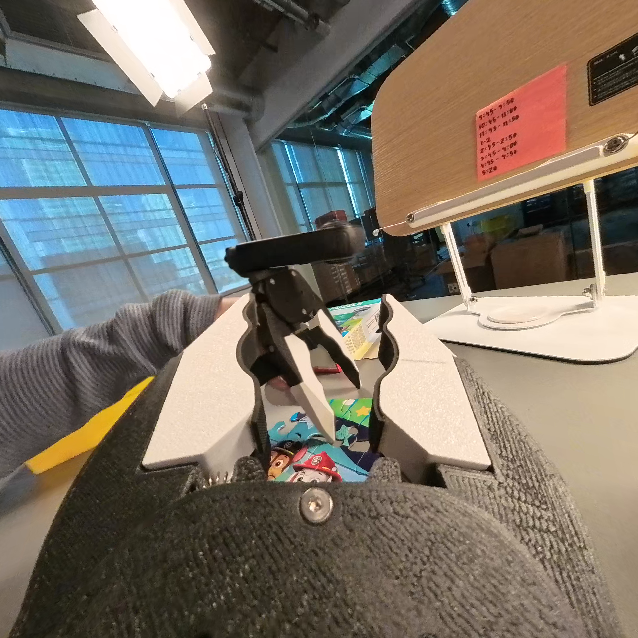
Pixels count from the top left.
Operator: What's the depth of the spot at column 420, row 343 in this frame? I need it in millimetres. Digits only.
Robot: 97
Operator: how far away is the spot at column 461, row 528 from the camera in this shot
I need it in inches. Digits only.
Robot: 1.8
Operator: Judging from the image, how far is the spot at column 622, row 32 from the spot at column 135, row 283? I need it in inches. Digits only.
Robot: 131.1
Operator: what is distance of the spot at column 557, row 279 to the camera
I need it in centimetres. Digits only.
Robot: 218.9
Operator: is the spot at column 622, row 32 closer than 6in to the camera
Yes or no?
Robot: no
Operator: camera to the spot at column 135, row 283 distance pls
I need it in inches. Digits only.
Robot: 108.7
